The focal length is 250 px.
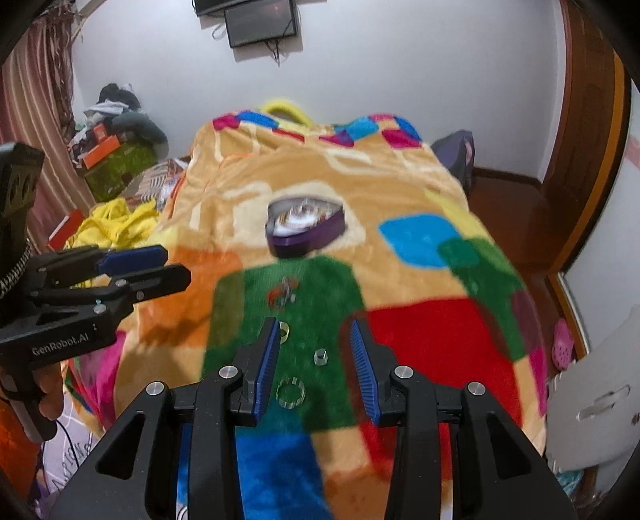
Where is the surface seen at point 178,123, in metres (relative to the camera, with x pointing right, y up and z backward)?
(-0.963, 1.020, -1.378)

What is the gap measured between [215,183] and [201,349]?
0.47m

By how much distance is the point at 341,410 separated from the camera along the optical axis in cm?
15.9

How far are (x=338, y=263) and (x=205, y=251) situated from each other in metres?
0.17

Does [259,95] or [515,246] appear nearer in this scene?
[515,246]

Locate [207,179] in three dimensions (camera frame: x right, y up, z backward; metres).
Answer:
(-0.281, 0.229, -0.595)

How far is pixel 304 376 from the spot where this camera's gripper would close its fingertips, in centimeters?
7.3

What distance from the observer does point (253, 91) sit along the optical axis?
1232mm

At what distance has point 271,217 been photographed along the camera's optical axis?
308 mm

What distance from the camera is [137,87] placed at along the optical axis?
1106 millimetres

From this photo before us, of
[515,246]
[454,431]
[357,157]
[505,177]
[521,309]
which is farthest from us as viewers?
[505,177]

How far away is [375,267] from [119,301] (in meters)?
0.22

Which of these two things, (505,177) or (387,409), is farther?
(505,177)

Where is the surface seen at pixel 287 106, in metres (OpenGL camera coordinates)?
(-0.151, 0.971, -1.282)

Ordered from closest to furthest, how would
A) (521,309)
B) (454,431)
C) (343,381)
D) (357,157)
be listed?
(454,431) → (343,381) → (521,309) → (357,157)

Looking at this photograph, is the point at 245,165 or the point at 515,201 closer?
the point at 245,165

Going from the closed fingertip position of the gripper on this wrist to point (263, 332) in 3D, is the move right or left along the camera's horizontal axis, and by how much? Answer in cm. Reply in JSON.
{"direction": "left", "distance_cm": 2.2}

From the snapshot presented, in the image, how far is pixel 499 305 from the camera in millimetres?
200

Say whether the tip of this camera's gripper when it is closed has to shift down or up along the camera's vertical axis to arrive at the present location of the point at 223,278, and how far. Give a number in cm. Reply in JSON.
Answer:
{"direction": "up", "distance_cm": 2.1}

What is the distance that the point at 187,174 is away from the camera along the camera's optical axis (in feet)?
2.10

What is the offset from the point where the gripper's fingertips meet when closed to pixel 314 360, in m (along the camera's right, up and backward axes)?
(0.001, -0.041, -0.062)

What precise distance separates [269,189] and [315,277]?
214 millimetres

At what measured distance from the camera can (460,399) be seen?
0.06m

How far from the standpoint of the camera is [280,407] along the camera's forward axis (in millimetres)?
162

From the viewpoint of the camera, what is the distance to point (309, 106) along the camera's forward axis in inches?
51.27

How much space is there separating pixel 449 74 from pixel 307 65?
0.87 meters

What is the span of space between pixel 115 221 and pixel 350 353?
78.0 cm
